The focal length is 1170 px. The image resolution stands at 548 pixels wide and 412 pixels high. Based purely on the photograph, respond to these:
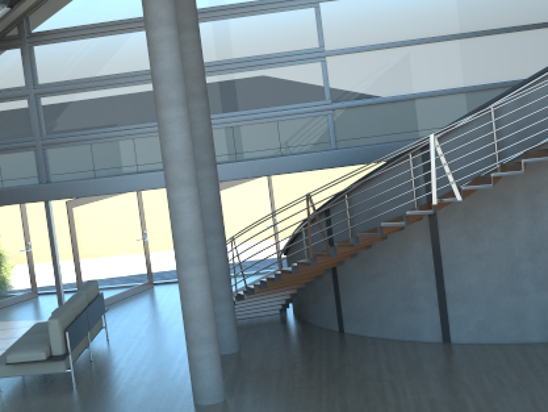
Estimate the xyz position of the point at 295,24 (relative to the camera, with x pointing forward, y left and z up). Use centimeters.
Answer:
(1934, -34, 300)

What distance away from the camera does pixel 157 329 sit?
58.7 feet

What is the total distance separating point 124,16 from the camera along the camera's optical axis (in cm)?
1938

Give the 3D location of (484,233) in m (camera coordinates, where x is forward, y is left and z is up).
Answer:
(14.78, -2.58, -0.33)

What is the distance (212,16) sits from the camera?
19265 millimetres

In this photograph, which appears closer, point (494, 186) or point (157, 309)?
point (494, 186)

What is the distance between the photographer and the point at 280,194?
113 ft

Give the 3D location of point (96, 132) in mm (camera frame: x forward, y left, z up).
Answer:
(19683, 3022, 1254)

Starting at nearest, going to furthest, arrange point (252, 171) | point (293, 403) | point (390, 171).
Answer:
point (293, 403) < point (390, 171) < point (252, 171)

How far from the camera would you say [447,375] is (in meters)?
13.8

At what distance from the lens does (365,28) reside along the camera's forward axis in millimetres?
19410

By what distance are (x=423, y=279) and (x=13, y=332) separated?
724cm

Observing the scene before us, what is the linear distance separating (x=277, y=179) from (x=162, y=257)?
14.3 metres

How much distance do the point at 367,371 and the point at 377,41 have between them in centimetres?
700

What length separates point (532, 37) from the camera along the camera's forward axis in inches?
777

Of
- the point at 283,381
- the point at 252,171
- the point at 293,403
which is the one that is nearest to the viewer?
the point at 293,403

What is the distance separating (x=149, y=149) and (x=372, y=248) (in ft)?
17.9

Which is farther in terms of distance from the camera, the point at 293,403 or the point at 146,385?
the point at 146,385

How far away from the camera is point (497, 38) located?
19658mm

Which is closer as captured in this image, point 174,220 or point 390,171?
point 174,220

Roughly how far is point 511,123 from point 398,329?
365 cm

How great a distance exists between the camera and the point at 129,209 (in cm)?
2101

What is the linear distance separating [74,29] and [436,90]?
242 inches
